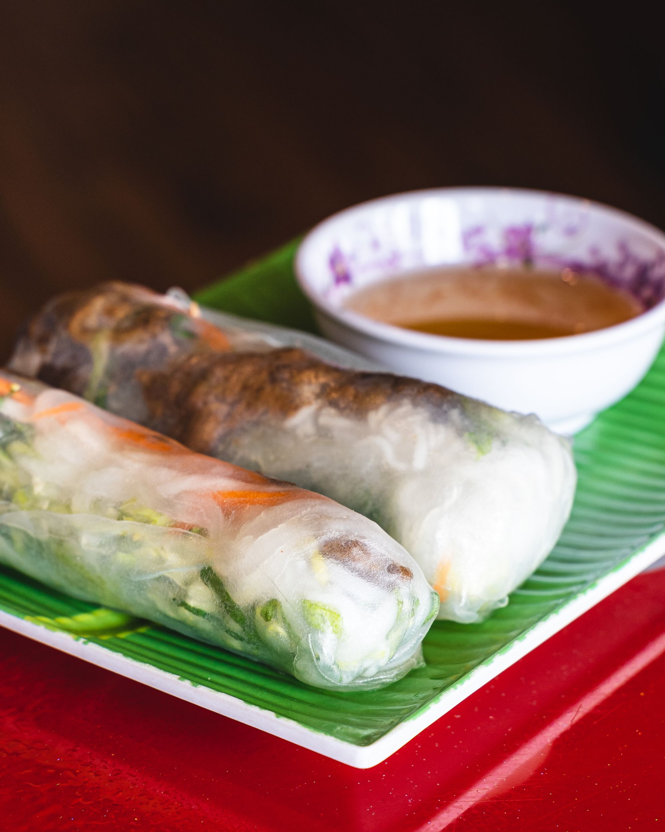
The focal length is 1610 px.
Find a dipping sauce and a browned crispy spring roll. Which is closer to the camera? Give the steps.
Dipping sauce: pixel (496, 304), depth ≈ 38.6 cm
Browned crispy spring roll: pixel (323, 433), depth ≈ 31.0 cm
Compare the depths: 31.0 < 38.6
Closer: browned crispy spring roll
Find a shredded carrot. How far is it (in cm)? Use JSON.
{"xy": [252, 498], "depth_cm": 28.6}
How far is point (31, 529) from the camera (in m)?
0.296
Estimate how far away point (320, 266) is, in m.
0.390
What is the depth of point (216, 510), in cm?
28.5
